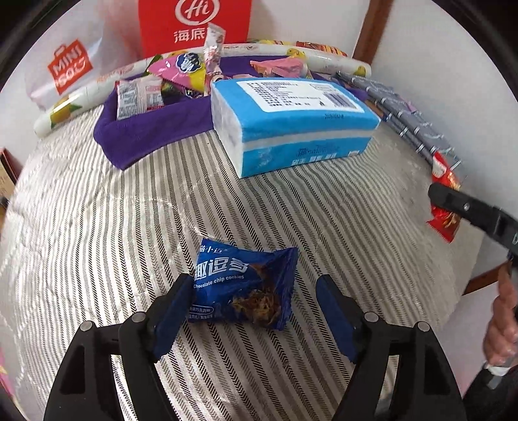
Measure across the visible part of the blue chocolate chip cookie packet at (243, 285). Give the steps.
Real size ≈ 4.4 cm
Endpoints: (239, 322), (247, 249)
Size in pixels = √((247 - 239)² + (322 - 249)²) = 73 px
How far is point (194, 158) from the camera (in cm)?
17.6
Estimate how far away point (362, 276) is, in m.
0.132
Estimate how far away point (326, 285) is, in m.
0.096
